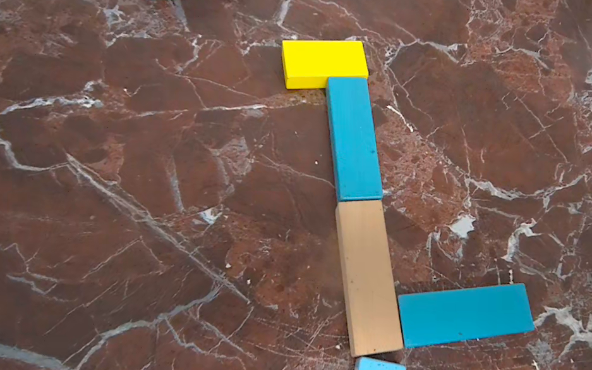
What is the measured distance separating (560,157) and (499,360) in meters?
0.17

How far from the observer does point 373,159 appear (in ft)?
0.95

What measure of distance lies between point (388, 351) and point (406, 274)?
4.8 cm

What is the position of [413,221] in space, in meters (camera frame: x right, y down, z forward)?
(0.084, 0.024, 0.290)

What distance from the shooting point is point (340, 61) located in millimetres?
317

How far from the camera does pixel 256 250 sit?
10.87 inches

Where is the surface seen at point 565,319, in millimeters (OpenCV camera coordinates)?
(191, 89, 268)

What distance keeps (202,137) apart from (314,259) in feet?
0.35

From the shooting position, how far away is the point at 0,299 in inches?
10.21

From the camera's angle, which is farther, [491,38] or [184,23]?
[491,38]

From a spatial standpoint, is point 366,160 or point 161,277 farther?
point 366,160

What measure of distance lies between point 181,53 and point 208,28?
0.094ft

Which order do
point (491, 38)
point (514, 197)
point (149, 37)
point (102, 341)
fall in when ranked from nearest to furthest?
point (102, 341) → point (514, 197) → point (149, 37) → point (491, 38)

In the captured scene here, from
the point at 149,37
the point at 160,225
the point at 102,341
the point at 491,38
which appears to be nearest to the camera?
the point at 102,341

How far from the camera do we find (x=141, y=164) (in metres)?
0.29

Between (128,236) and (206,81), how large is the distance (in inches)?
4.45

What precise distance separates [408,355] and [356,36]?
9.17 inches

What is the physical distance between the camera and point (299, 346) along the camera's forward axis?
0.836 ft

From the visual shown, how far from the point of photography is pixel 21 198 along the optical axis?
0.922ft

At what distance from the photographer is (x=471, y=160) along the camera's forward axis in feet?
1.02

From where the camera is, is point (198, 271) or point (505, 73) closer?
point (198, 271)

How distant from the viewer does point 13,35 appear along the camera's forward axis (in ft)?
1.06

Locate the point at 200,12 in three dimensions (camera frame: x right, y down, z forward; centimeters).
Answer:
(-6.7, -12.0, 34.3)
